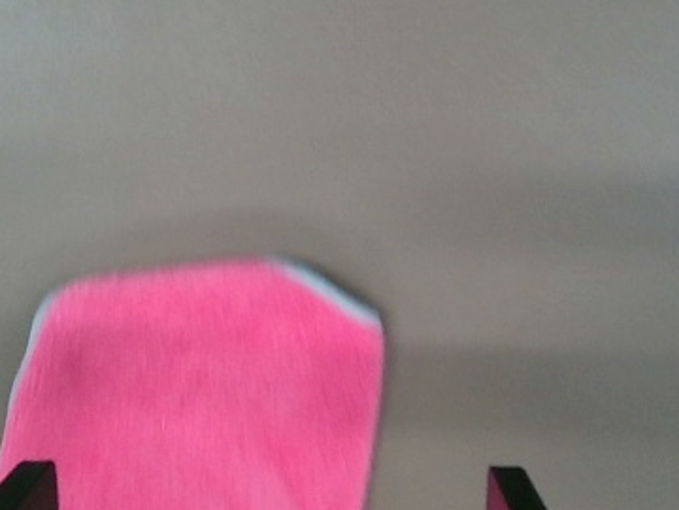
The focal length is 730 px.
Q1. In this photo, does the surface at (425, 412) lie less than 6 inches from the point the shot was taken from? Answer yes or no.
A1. no

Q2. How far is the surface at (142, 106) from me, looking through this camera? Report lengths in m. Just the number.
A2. 0.295

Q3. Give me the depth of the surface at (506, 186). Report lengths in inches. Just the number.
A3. 11.9

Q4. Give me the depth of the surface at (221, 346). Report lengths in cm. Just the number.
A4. 31.0

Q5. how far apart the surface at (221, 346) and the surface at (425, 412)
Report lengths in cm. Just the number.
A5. 9.2

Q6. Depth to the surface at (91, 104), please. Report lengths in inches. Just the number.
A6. 11.6

